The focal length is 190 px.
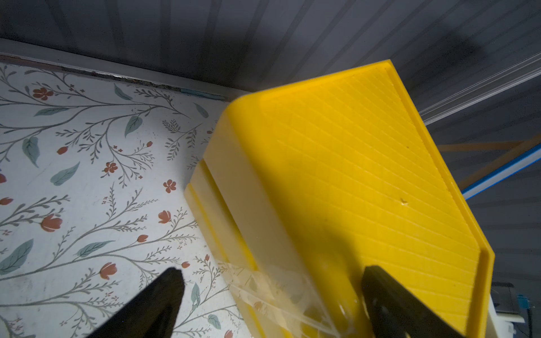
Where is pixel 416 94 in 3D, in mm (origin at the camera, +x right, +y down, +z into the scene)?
(403, -192, 521)

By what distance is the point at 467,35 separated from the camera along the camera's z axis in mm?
354

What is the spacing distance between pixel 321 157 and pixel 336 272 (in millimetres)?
55

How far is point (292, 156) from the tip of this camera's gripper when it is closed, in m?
0.057

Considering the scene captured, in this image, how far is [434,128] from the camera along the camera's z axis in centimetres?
62.4

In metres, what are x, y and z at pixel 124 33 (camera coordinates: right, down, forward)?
(-0.197, -0.173, 0.257)

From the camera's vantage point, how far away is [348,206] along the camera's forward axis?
0.107 meters

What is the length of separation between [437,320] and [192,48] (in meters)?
0.364

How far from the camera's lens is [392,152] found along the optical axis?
0.504ft

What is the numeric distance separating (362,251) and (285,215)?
0.049 meters

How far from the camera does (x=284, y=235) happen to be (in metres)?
0.090

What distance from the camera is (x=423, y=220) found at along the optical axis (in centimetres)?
14.6

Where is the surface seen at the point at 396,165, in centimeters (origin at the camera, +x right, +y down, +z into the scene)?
(10.0, -0.3, 15.0)

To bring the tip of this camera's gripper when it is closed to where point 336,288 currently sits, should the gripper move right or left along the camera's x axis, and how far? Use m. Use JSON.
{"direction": "right", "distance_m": 0.030}

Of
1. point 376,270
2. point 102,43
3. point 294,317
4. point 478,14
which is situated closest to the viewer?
point 376,270

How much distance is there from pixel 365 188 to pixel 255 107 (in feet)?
0.271

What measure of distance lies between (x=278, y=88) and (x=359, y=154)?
68 millimetres

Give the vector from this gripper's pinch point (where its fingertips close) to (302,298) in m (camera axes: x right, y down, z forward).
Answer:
(0.016, 0.012, 0.002)

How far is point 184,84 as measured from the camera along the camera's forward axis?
0.330 meters

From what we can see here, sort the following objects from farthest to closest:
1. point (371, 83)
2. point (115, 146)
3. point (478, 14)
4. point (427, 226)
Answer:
point (478, 14)
point (115, 146)
point (371, 83)
point (427, 226)

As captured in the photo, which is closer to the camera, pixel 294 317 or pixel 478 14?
pixel 294 317

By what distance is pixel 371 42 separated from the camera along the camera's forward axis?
0.335 m

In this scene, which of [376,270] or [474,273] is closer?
[376,270]

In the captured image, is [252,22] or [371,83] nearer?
[371,83]

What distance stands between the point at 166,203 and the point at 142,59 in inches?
8.60

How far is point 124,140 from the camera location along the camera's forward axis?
0.252m

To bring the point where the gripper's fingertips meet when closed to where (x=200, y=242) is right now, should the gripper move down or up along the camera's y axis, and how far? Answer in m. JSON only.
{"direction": "down", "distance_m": 0.045}
